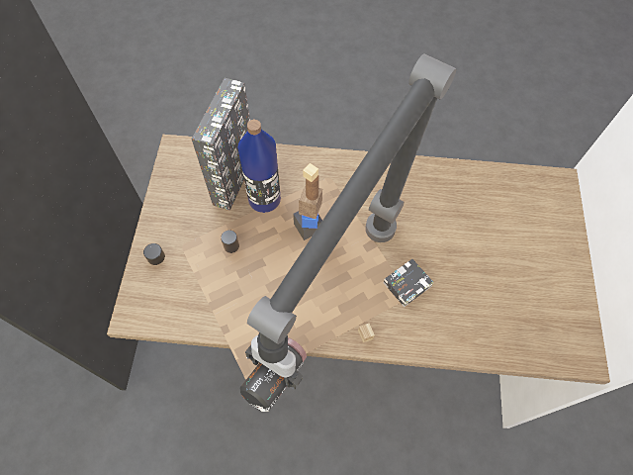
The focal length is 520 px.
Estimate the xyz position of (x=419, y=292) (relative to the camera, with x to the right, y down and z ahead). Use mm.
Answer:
(251, 133, 1274)

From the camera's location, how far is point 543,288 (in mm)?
1317

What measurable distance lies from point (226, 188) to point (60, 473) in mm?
1227

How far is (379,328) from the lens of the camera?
1265 mm

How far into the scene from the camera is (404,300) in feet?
4.15

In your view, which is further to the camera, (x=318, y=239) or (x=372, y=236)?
(x=372, y=236)

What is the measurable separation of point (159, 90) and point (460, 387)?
192.4 cm

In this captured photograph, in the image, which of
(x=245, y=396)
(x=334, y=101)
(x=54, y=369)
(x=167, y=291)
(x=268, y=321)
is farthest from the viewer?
(x=334, y=101)

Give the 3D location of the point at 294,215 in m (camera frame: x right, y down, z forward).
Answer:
(-0.057, -0.057, 1.336)

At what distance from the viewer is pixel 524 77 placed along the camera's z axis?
2636 millimetres

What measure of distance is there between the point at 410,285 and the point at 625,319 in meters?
0.48

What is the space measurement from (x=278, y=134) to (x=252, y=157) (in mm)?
1303

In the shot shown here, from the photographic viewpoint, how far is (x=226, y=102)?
119.9 centimetres

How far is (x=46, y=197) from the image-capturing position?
1281mm

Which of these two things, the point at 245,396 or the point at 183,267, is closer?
the point at 245,396

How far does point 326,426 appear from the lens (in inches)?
73.83

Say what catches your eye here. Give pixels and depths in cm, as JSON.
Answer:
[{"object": "block", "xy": [310, 205], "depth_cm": 122.5}, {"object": "bottle", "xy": [259, 168], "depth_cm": 121.9}, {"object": "cylinder", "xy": [153, 253], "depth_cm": 130.4}, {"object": "box", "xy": [223, 142], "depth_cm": 120.5}]

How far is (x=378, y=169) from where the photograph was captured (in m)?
0.93
